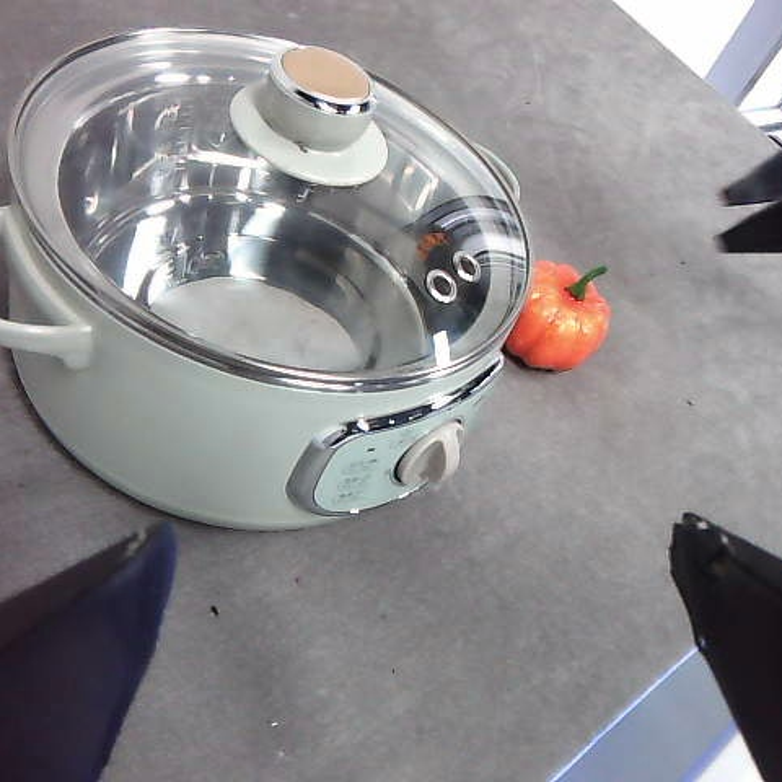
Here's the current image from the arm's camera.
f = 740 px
left or right for the lid seen at (243, 261)
left
Along the gripper's forward direction, how far do the fingertips have left to the lid seen at (243, 261)? (in inches) A rough figure will do. Leave out the unit.
14
Is the gripper lined up with the knob seen at (432, 456) to within 2 inches?
no
What's the distance from my viewpoint to the knob seen at (432, 456)? (in inches) A rough figure will do. Leave out the unit.
14
